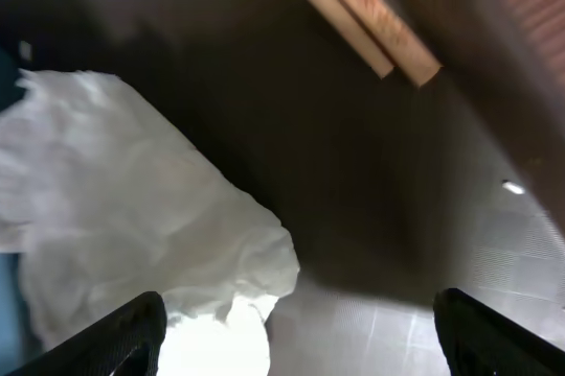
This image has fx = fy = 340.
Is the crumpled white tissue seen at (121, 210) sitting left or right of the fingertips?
Left, that's it.
